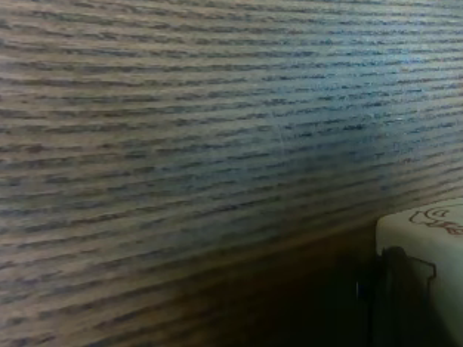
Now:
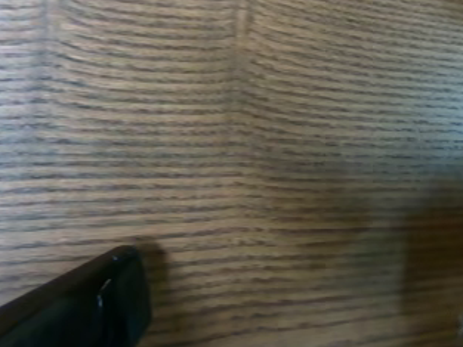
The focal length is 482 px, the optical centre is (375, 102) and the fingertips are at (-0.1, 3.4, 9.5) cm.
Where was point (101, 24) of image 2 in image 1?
out of view
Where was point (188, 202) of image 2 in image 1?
out of view
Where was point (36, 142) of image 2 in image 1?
out of view
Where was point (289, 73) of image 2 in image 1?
[35, 48]
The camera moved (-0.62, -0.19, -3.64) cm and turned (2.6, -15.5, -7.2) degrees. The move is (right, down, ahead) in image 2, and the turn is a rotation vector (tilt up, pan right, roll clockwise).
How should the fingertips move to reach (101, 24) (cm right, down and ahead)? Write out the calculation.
Same point in image 1: out of view, so can't triangulate
Estimated depth ≈ 9.5 cm
Right of the camera = (x - centre x) · depth / focal length = (101 - 375) · 9.5 / 482 = -5.4 cm
Down from the camera = (y - centre y) · depth / focal length = (24 - 102) · 9.5 / 482 = -1.5 cm
From the fingertips = (right, down, depth) - fingertips = (-5.4, -1.5, 9.5) - (-0.1, 3.4, 9.5) = (-5.3, -4.9, 0.0) cm
Between the fingers? no
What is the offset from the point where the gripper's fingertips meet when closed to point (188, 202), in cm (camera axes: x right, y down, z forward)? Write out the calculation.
Same point in image 1: out of view, so can't triangulate
Estimated depth ≈ 10.3 cm
Right of the camera = (x - centre x) · depth / focal length = (188 - 375) · 10.3 / 482 = -4.0 cm
Down from the camera = (y - centre y) · depth / focal length = (202 - 102) · 10.3 / 482 = 2.1 cm
From the fingertips = (right, down, depth) - fingertips = (-4.0, 2.1, 10.3) - (-0.1, 3.4, 9.5) = (-3.9, -1.3, 0.8) cm
Between the fingers? maybe
